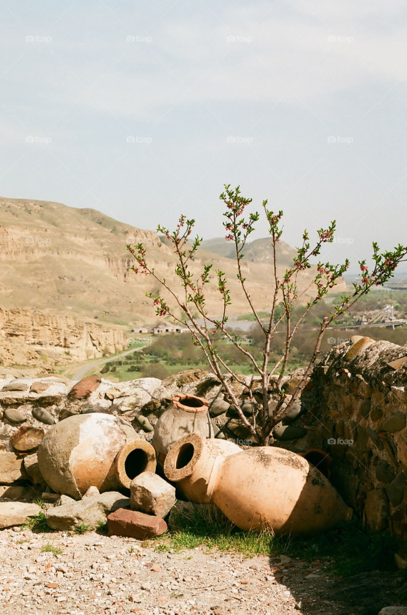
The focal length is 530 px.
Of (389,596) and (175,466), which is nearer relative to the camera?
(389,596)

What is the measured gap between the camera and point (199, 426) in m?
4.85

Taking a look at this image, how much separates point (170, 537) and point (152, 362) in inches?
150

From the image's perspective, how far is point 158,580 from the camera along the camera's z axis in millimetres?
3366

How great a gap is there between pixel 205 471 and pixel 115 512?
2.67 feet

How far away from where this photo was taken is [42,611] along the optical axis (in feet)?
9.96

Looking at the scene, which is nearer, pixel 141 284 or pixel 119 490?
pixel 119 490

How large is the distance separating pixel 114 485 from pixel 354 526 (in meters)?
2.14

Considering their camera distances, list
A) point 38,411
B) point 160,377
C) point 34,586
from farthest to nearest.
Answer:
1. point 160,377
2. point 38,411
3. point 34,586

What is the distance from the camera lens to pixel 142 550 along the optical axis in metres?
3.89

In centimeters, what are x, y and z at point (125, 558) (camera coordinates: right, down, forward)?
(-56, 180, 374)

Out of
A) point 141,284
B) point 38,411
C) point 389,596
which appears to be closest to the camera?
point 389,596

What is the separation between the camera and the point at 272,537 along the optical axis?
384cm

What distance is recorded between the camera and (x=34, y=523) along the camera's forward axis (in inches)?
179

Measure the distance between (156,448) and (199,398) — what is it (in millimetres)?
613

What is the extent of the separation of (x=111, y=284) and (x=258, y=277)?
727 centimetres

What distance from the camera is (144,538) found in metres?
4.10

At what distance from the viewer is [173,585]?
3.28 metres

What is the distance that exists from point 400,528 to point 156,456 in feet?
7.91

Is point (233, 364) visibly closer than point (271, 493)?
No

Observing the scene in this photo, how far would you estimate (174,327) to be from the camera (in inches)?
350

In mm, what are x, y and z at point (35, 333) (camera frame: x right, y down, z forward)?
(-3319, 514, 10407)

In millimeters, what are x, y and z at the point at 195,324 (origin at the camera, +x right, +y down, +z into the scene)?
(-78, 165, 5116)
